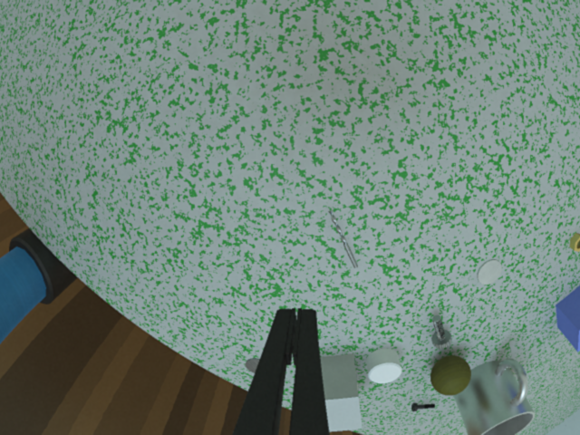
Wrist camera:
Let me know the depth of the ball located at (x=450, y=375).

212 millimeters

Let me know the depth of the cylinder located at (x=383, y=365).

225 millimeters

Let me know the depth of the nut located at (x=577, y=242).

174 millimeters

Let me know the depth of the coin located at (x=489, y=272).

202 millimeters

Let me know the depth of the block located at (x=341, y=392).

211 millimeters

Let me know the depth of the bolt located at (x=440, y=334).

217 millimeters

